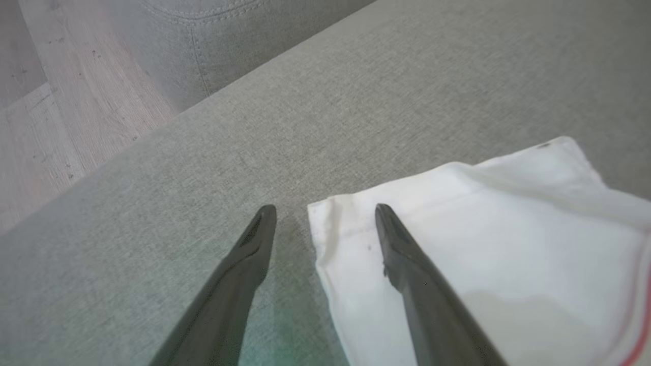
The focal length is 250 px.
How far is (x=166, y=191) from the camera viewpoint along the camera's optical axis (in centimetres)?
12.1

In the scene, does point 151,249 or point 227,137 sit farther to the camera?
point 227,137

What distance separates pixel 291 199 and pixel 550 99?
140 millimetres

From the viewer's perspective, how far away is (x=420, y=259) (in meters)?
0.076

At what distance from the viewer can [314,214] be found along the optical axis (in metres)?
0.108

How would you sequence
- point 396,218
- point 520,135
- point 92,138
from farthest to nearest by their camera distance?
point 92,138, point 520,135, point 396,218

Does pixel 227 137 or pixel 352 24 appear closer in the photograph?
pixel 227 137

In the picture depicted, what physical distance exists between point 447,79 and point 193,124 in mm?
143

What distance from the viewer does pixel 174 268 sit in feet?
0.345

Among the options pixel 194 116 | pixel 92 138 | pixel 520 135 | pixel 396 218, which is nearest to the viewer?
pixel 396 218

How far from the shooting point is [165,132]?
0.141 metres

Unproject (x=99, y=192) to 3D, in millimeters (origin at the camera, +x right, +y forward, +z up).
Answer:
(-120, 129, 1)

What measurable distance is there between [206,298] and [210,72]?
9.76 inches

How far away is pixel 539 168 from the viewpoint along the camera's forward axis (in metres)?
0.106

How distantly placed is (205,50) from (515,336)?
29.7 cm

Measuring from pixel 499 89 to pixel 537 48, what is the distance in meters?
0.043

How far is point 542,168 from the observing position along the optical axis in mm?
106

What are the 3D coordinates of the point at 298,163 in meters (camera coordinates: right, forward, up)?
(-0.012, 0.119, 0.014)

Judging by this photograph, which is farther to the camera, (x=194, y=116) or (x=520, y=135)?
(x=194, y=116)

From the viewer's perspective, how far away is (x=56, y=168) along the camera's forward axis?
21.30 inches

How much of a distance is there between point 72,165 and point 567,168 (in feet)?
2.670

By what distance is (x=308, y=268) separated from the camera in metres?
0.101

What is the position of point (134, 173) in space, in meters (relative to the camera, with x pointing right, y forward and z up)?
(-0.102, 0.131, 0.011)
